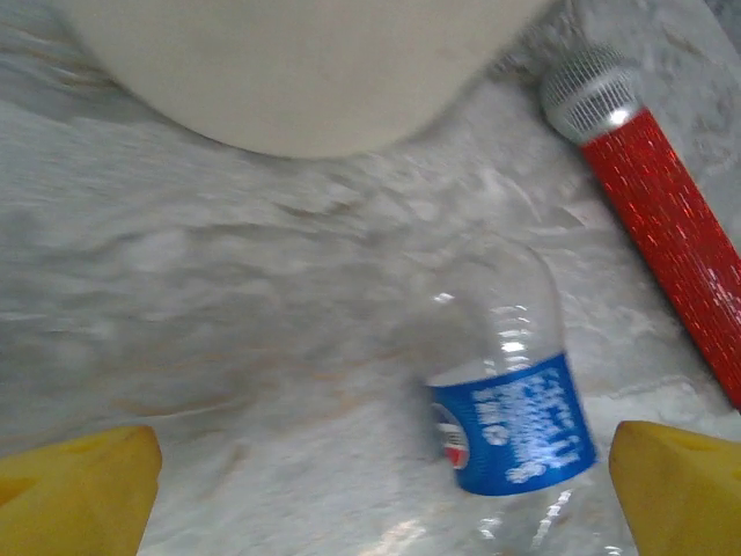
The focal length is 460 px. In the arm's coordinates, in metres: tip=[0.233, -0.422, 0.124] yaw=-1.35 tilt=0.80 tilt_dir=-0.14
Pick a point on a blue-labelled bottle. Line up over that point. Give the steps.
Blue-labelled bottle: pixel (510, 432)
Spot straight below the gripper: (296, 432)
Gap right in the image ≈ 0.065 m
Gap up in the image ≈ 0.001 m
Image right, in the arm's axes = (cos(yaw), sin(yaw)) = (cos(-1.35), sin(-1.35)) = (0.219, -0.976)
Image up, in the arm's axes = (-sin(yaw), cos(yaw)) = (0.976, 0.219)
Move = gap right × image right + gap up × image up = 0.065 × (0.219, -0.976) + 0.001 × (0.976, 0.219) = (0.015, -0.063) m
Goal = tip + move = (0.233, -0.422) + (0.015, -0.063) = (0.248, -0.485) m
Distance to move = √(0.015² + (-0.063)²) = 0.065 m
Lined up to begin with (within 0.02 m)? 0.065 ≥ 0.02, so no
